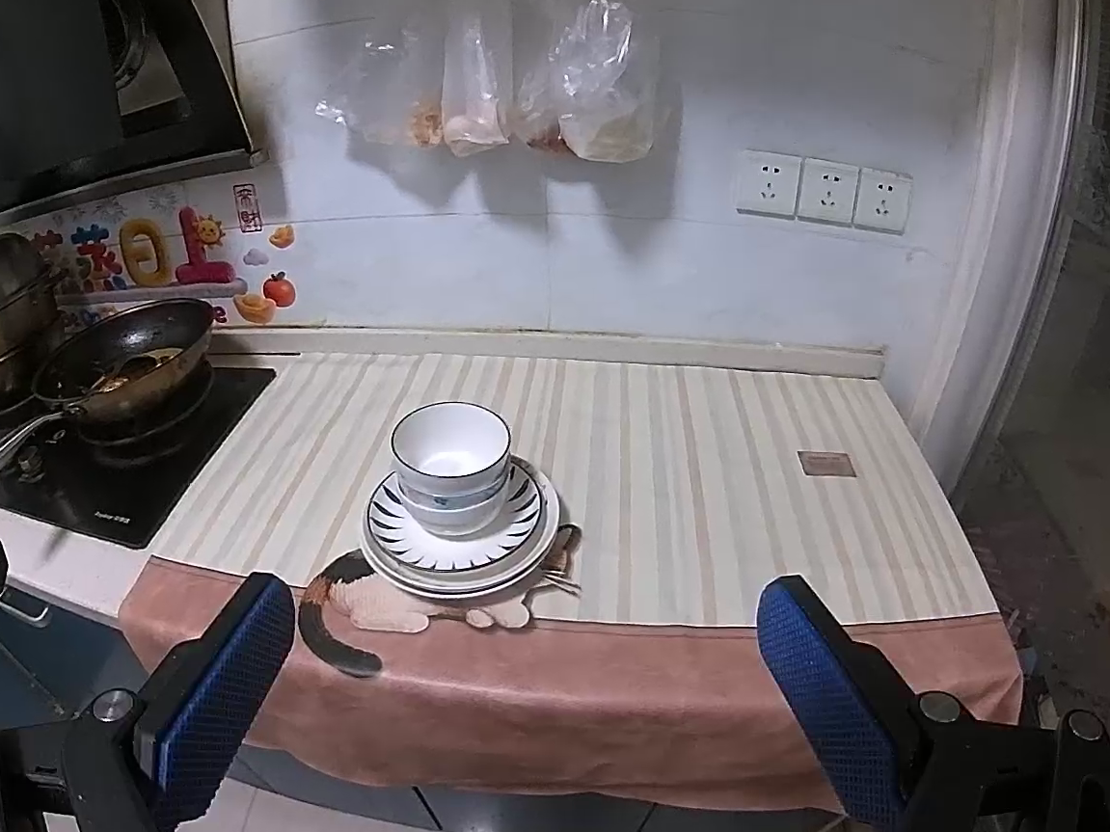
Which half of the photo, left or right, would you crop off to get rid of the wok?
left

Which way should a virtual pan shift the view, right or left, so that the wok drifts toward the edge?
right

